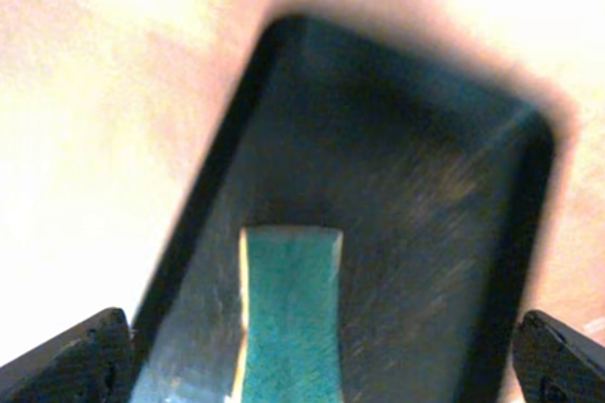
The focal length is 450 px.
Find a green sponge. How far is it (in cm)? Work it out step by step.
Pixel: (288, 320)
Endpoints: (242, 321), (338, 321)
Span in the image = 338 - 242 = 96 px
True span ≈ 5.4 cm
Distance = focal length * true span / span in the image = 450 * 5.4 / 96 = 25.3 cm
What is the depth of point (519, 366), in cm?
9.6
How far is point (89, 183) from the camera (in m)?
0.260
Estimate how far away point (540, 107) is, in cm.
30.9
